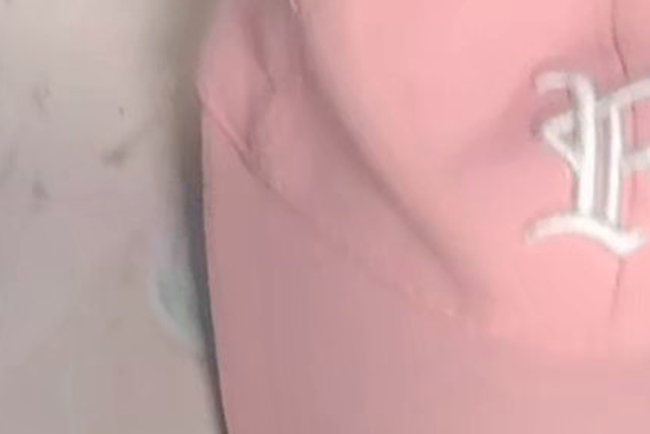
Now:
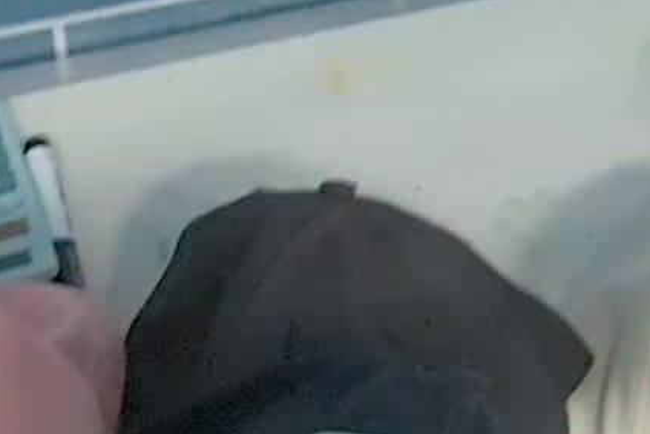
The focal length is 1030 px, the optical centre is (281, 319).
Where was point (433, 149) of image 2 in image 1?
out of view
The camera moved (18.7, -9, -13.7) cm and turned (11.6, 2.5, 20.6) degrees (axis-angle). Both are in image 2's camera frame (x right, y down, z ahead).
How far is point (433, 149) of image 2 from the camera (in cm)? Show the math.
Same point in image 1: out of view, so can't triangulate
Depth: about 56.4 cm
